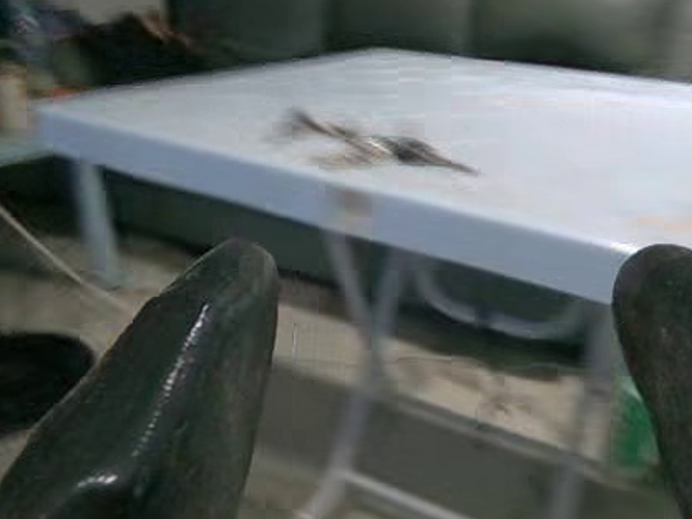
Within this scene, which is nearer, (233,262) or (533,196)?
(233,262)

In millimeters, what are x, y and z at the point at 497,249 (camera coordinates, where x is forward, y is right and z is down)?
(446, 101, -7)

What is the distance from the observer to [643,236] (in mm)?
410

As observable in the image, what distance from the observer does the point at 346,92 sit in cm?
81.4

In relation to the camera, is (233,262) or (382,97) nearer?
(233,262)

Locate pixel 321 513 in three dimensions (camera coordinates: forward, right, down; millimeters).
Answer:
(991, -35, 365)

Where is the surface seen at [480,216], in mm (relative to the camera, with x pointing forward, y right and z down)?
(448, 90, -29)

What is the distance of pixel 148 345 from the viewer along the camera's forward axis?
0.071 m

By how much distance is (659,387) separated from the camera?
0.086 metres

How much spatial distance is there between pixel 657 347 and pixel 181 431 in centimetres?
6.0

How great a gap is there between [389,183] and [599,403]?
1.642 ft

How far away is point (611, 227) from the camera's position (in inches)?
16.61

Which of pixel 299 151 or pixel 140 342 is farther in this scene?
pixel 299 151

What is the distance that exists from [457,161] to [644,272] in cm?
47.2

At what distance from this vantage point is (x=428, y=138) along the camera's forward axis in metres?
0.618

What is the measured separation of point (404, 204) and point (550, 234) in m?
0.107

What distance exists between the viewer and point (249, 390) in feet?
0.282

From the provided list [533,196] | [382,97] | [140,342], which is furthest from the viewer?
[382,97]

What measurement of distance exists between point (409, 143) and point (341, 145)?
6.0 cm

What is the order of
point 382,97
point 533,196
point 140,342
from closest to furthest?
point 140,342, point 533,196, point 382,97

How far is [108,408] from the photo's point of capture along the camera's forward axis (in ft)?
0.209

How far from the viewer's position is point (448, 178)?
1.679 ft

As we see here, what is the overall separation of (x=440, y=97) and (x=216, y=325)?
0.769 meters
